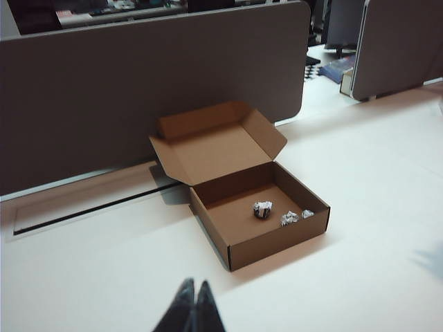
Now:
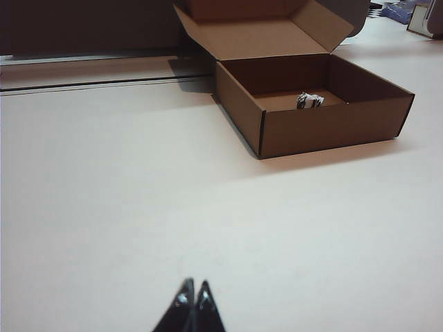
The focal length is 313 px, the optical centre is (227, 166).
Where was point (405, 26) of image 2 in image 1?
[338, 87]
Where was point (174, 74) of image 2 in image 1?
[156, 185]
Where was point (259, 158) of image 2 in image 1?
[230, 271]
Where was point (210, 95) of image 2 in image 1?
[187, 205]
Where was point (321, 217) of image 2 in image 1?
[275, 321]
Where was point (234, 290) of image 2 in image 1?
out of view
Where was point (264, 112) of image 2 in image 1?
[228, 247]
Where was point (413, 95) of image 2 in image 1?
[329, 207]
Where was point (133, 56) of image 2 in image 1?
[120, 168]
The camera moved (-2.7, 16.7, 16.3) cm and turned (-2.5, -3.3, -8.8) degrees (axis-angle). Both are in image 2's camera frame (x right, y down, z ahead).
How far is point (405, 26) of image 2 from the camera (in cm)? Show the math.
Match in image 1: (338, 87)
Lens distortion: small
Corrected for the turn = (338, 87) rotated by (2.5, 3.3, 8.8) degrees = (372, 90)
Disparity in y = 90 - 26 = 64 px
Pixels from centre = 90 - 166 = -76 px
Depth = (focal length · move down - pixels from centre · move ahead) / disparity = (313 · 16.7 - (-76) · 16.3) / 64 = (5227.1 - (-1238.8)) / 64 = 6465.9 / 64 = 101.0 cm
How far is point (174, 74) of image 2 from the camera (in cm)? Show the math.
Match in image 1: (156, 185)
Lens distortion: small
Corrected for the turn = (156, 185) rotated by (2.5, 3.3, 8.8) degrees = (174, 162)
Disparity in y = 162 - 74 = 88 px
Pixels from centre = 162 - 166 = -4 px
Depth = (focal length · move down - pixels from centre · move ahead) / disparity = (313 · 16.7 - (-4) · 16.3) / 88 = (5227.1 - (-65.2)) / 88 = 5292.3 / 88 = 60.1 cm
